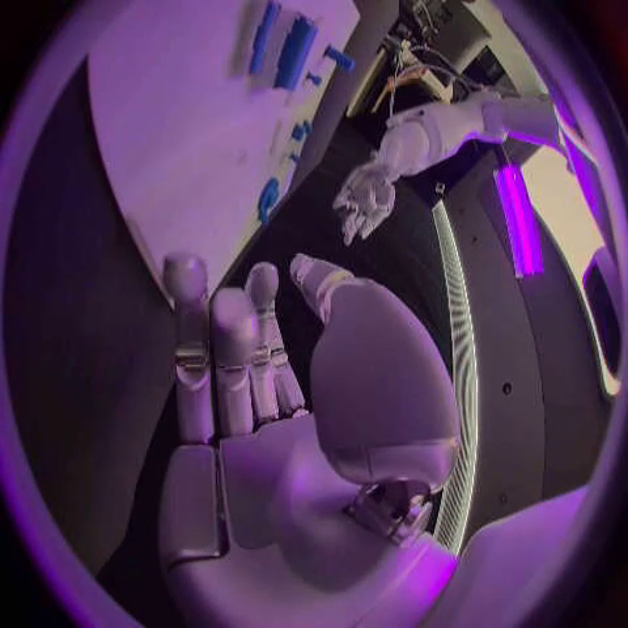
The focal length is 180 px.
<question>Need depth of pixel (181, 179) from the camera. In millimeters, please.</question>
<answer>100</answer>
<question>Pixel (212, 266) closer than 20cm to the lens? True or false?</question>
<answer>false</answer>
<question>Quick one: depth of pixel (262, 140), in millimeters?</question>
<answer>176</answer>
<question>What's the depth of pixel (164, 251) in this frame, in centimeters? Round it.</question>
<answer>12</answer>
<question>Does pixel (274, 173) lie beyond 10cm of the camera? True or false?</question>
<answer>true</answer>
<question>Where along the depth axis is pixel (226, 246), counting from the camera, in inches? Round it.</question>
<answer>10</answer>
